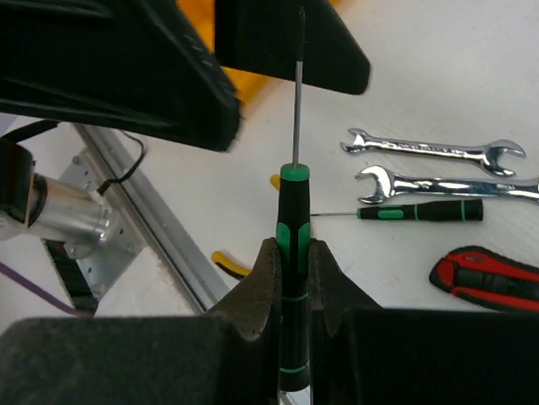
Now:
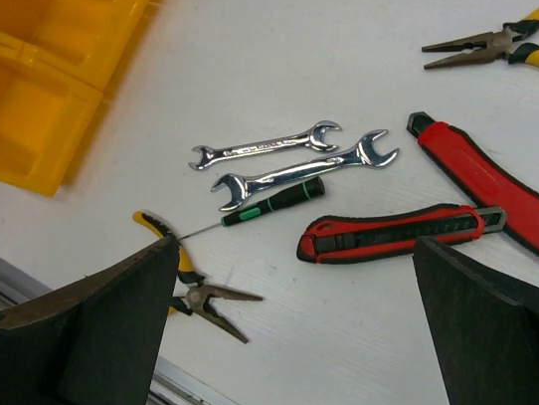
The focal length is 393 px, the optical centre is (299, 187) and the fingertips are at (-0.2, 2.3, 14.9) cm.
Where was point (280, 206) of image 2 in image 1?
[427, 218]
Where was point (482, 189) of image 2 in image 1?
out of view
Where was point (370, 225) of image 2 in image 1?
[530, 275]
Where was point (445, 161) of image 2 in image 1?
out of view
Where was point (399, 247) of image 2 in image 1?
out of view
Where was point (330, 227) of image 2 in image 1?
[479, 260]
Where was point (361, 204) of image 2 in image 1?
[524, 247]
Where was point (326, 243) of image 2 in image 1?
[470, 277]
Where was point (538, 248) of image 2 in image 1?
out of view
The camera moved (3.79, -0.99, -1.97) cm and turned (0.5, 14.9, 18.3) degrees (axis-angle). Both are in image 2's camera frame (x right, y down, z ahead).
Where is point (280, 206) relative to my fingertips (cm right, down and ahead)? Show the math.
Same point in image 1: (427, 218)
Lens distortion: small
Corrected for the turn = (427, 218) rotated by (-0.5, -14.9, -18.3) degrees = (326, 196)
Parallax in x = 326 - 280 = 46 px
Pixels from centre = 326 - 299 = 27 px
Depth = (focal length × move right - pixels from centre × move ahead) / parallax = (393 × 3.79 - 27 × (-1.97)) / 46 = (1489.47 - (-53.19)) / 46 = 1542.66 / 46 = 33.5 cm
Right of the camera = (x - centre x) × depth / focal length = (280 - 299) × 33.5 / 393 = -1.6 cm
Down from the camera = (y - centre y) × depth / focal length = (206 - 187) × 33.5 / 393 = 1.6 cm
Offset = (right, down, depth) - fingertips = (-1.6, 1.6, 33.5) - (-0.2, 2.3, 14.9) = (-1.4, -0.7, 18.6) cm
Between the fingers? no
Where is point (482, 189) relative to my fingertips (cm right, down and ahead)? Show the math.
Same point in image 1: out of view, so can't triangulate
Depth ≈ 28.8 cm
Right of the camera ≈ 13.6 cm
Down from the camera ≈ 0.1 cm
Offset = (right, down, depth) - fingertips = (13.6, 0.1, 28.8) - (-0.2, 2.3, 14.9) = (13.8, -2.2, 13.9) cm
Between the fingers? no
